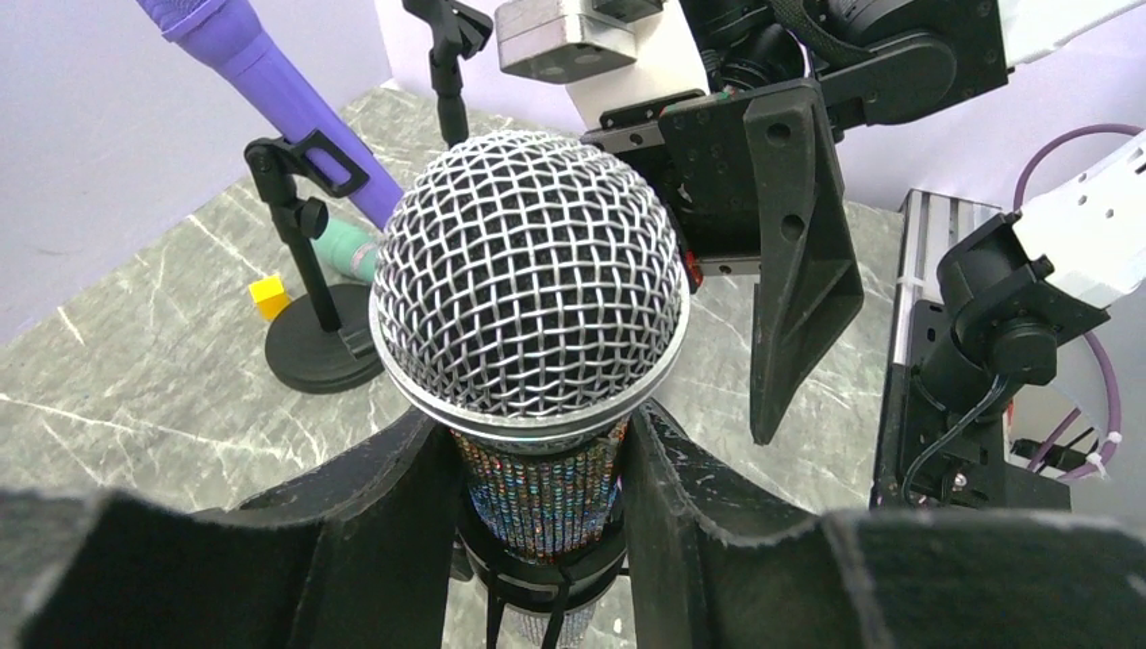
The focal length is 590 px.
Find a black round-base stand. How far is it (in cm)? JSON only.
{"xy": [323, 361], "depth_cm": 47.3}
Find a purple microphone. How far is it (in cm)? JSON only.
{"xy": [212, 27], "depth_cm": 30.2}
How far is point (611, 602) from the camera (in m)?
0.37
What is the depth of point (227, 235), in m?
0.60
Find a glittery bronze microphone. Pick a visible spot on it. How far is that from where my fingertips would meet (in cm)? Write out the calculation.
Where the fingertips would meet: at (547, 396), depth ≈ 14.9 cm
Glittery bronze microphone: at (531, 298), depth ≈ 8.5 cm
Forward = object depth − fingertip depth = 8.5 − 14.9 = -6.4 cm
Right of the fingertips ≈ 0.0 cm
Down from the fingertips ≈ -2.2 cm
Total distance = √(forward² + right² + down²) = √((-6.4)² + 0.0² + (-2.2)²) = 6.8 cm
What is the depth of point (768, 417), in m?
0.22
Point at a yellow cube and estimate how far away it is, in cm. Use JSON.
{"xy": [268, 294], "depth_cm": 51.1}
